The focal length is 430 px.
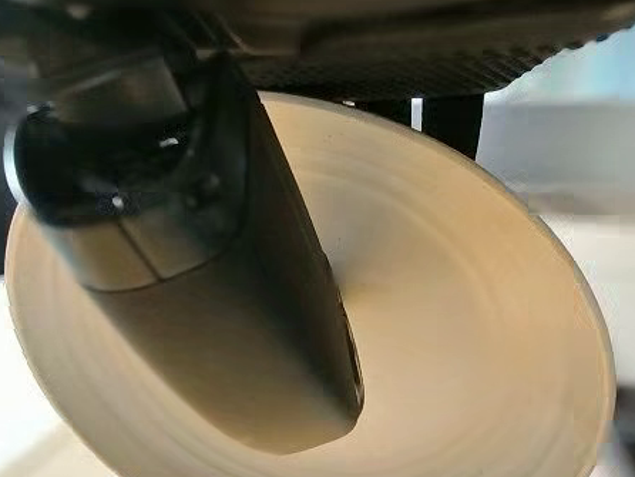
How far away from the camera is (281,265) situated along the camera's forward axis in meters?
0.067

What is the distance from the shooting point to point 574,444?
4.51 inches

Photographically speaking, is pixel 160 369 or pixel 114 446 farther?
pixel 114 446

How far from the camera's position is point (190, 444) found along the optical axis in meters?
0.170

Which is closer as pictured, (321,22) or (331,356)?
(321,22)

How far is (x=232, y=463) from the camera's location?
0.170 meters

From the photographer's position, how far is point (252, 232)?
0.062 metres

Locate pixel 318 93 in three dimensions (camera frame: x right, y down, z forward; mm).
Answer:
(0, -29, 91)

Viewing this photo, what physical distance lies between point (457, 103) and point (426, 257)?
39 millimetres

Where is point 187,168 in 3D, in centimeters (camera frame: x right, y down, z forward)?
(-1.7, -0.9, 5.8)

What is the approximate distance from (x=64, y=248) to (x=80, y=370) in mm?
120

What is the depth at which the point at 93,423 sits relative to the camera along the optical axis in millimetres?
168

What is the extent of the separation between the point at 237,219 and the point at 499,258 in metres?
0.068

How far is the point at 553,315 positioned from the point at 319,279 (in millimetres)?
63

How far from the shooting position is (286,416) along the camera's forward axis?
88 millimetres

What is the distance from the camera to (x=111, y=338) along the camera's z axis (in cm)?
14.9

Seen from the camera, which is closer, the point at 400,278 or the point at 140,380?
the point at 400,278

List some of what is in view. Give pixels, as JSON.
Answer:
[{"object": "cream plate", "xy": [460, 390]}]
